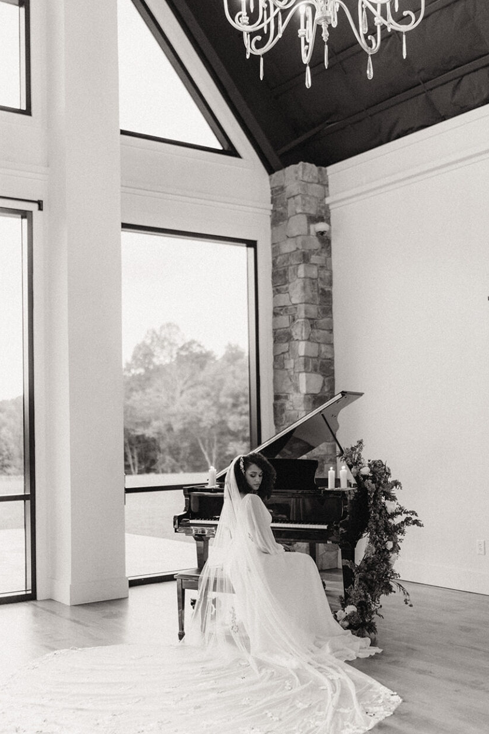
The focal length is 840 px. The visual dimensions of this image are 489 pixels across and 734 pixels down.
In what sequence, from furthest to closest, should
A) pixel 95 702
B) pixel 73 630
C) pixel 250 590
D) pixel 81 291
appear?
pixel 81 291
pixel 73 630
pixel 250 590
pixel 95 702

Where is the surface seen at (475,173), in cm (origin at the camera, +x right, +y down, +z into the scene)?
(192, -161, 703)

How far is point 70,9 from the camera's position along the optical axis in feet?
22.7

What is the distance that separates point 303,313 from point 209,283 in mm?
965

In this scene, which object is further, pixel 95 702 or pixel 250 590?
pixel 250 590

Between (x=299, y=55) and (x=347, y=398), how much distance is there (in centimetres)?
380

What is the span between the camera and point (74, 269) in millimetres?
6773

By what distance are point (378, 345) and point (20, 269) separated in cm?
330

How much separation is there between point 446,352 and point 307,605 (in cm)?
300

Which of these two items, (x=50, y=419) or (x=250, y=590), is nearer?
(x=250, y=590)

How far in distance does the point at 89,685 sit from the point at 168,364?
3.90 metres

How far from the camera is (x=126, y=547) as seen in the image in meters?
7.47

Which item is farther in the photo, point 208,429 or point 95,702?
point 208,429

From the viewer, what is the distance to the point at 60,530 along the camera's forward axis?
6.77 meters

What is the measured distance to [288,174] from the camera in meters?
8.37

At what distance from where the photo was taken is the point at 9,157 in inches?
273

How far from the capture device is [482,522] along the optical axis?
22.4 ft

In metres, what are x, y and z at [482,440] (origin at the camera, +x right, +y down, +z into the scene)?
(1.95, 0.60, 6.84)

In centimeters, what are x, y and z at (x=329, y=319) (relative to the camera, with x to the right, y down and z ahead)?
(85, -47, 839)

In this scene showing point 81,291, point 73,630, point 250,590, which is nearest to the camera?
point 250,590

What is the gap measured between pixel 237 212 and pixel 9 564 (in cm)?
398

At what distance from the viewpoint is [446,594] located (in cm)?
678

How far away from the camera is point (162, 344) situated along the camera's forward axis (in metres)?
7.81
